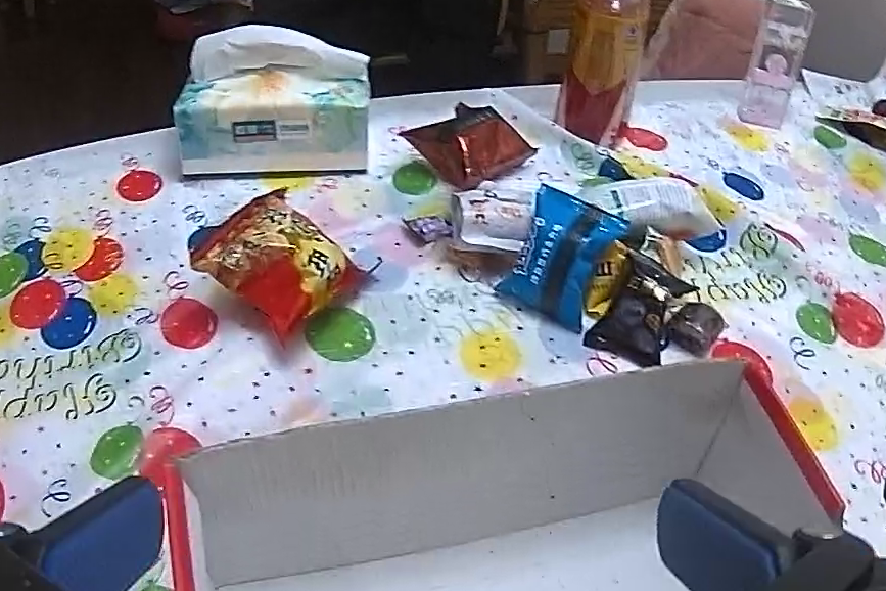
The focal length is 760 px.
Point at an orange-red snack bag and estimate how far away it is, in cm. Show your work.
Position in the image: (269, 254)
Edge pixels: (244, 298), (315, 225)
Size in the image = √((315 − 244)² + (298 − 225)²) = 102 px
Real size ≈ 6.7 cm
Depth = focal length × real size / size in the image = 760 × 6.7 / 102 = 49.9 cm
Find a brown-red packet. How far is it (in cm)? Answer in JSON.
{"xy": [468, 147], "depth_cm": 60.4}
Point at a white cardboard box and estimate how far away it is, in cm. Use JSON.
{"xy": [473, 545], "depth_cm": 38.8}
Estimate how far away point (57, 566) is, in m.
0.100
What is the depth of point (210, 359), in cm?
47.6
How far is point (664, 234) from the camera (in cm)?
56.0
